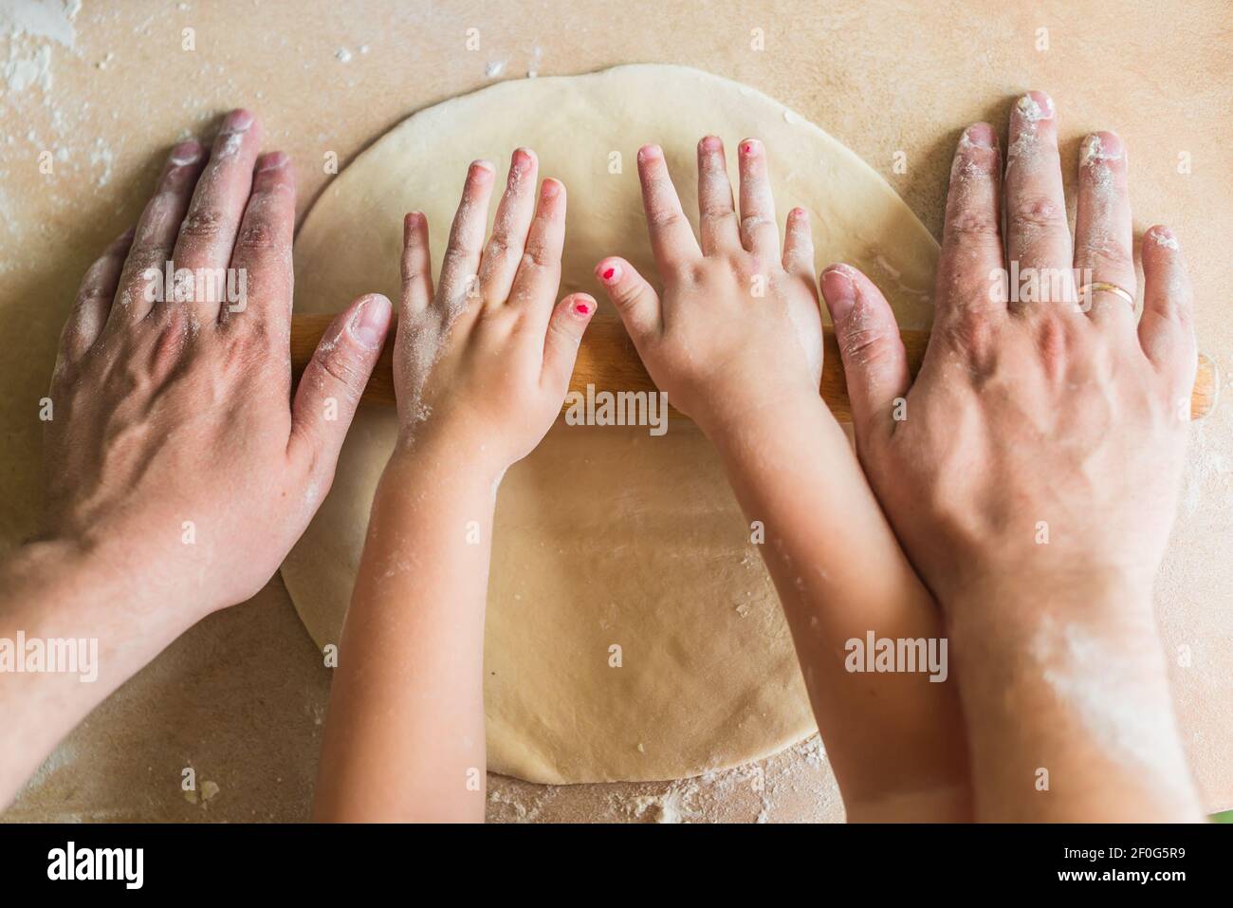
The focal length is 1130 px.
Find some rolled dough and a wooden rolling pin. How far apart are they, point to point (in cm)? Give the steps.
Rolled dough: at (598, 485), depth ≈ 44.2 cm
Wooden rolling pin: at (632, 374), depth ≈ 42.5 cm
Gap across the image ≈ 4.4 cm
Depth gap = 44.2 - 42.5 = 1.7 cm
Straight-line distance = sqrt(gap across the image^2 + depth gap^2) = sqrt(4.4^2 + 1.7^2) = 4.7 cm
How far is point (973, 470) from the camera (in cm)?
39.3
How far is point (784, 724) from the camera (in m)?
0.438
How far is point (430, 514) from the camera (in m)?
0.389
